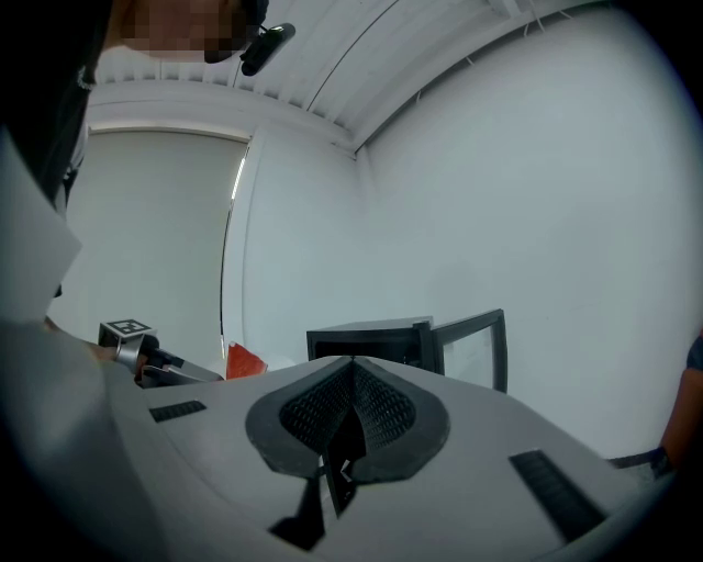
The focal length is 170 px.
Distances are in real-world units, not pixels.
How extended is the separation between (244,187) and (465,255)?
1.39m

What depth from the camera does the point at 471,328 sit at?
1.287ft

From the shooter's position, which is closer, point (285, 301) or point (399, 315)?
point (285, 301)

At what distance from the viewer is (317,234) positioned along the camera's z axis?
110.6 centimetres

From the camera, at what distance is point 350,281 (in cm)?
116.7

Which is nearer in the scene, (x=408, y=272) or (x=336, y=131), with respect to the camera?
(x=408, y=272)

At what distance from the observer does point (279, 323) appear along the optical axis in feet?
2.72

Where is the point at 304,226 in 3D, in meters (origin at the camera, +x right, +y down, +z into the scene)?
(-0.321, -0.337, 1.059)

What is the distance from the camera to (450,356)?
1.138 feet

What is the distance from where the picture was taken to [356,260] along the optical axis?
124.4 centimetres

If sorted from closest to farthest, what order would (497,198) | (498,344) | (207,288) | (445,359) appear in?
(445,359)
(498,344)
(497,198)
(207,288)

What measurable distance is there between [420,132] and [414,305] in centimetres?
135.3

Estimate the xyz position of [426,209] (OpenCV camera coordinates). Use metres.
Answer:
(0.498, -0.457, 1.016)

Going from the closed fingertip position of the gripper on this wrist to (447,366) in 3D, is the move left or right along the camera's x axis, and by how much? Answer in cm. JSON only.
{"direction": "right", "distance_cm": 23.0}

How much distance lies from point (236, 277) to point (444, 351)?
924 millimetres

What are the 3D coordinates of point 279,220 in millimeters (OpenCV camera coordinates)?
(-462, -359, 967)

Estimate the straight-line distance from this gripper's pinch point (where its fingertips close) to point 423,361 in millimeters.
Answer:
317

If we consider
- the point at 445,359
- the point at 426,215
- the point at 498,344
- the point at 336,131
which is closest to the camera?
the point at 445,359

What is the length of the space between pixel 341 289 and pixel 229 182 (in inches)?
46.38

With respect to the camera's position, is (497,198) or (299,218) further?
(299,218)

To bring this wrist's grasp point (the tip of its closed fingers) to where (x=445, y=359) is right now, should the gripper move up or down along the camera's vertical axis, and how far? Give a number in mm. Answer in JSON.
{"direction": "down", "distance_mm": 137}

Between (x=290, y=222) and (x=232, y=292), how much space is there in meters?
0.56

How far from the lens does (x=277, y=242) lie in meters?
0.93

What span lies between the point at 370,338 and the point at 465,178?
104.5cm

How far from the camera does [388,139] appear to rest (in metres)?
1.28

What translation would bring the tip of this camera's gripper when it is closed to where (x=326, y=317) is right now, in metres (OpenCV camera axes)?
(-0.153, 0.200, 0.890)

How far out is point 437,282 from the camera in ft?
3.14
